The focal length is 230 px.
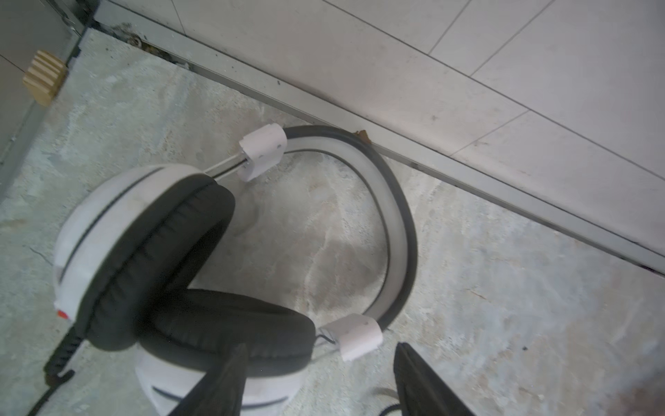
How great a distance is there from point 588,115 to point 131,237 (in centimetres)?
31.1

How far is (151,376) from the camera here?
0.104 meters

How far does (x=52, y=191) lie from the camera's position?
180 mm

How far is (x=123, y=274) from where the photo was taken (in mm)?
99

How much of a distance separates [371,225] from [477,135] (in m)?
0.139

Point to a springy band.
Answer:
[396, 216]

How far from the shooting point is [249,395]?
107 millimetres

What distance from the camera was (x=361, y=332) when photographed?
161mm

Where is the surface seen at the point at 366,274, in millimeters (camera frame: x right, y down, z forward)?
(44, 47, 222)

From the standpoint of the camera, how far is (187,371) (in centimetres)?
10.1

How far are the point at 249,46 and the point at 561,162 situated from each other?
0.324 meters

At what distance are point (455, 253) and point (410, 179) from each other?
0.086m

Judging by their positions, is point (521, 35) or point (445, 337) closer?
point (521, 35)

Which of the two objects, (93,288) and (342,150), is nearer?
(93,288)

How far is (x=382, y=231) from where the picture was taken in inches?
9.05

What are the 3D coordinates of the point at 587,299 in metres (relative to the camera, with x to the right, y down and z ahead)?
(0.311, 0.084, 0.270)

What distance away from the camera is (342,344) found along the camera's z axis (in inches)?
6.06

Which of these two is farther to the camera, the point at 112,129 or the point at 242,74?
the point at 242,74
